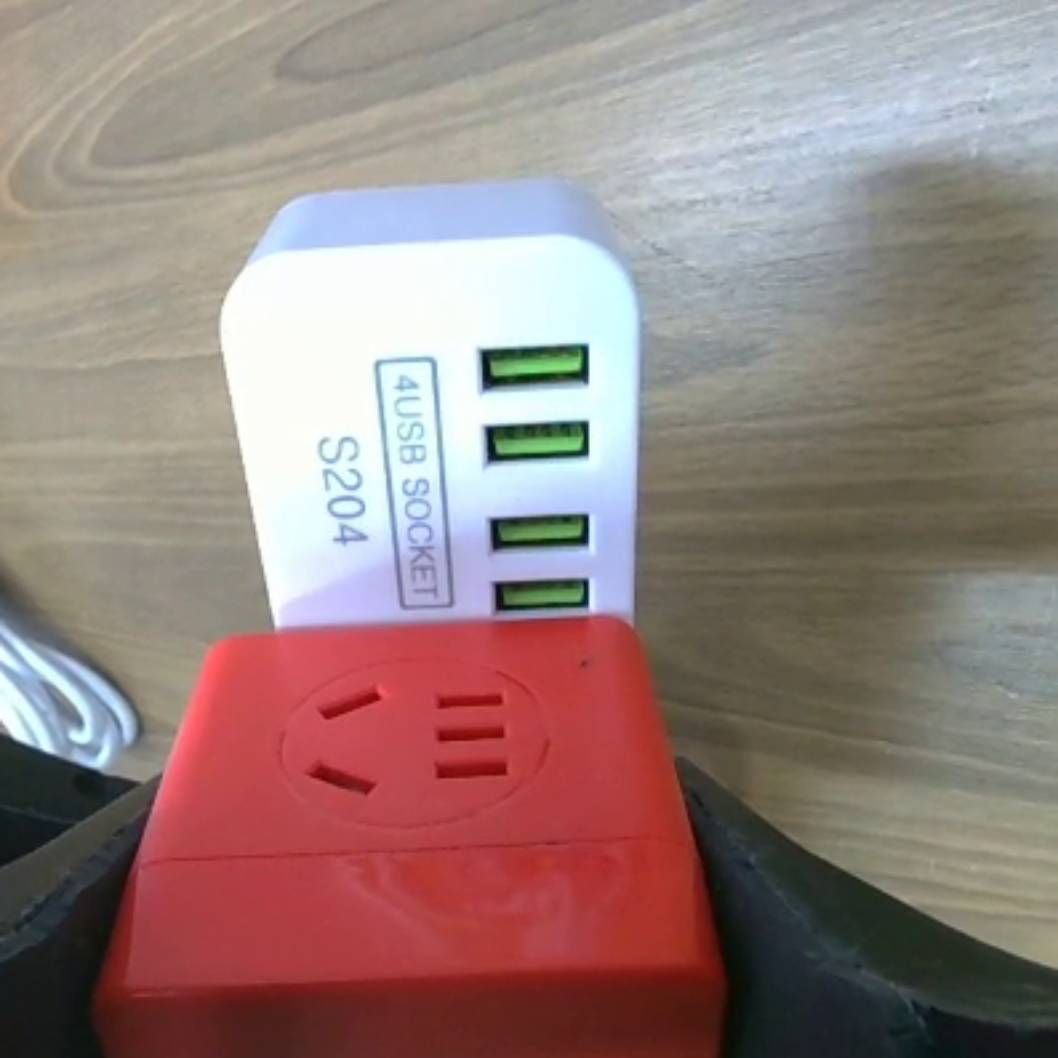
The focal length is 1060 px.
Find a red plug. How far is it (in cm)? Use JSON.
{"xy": [411, 998], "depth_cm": 9.4}
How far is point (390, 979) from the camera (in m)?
0.09
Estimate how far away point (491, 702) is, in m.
0.12
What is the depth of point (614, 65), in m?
0.21
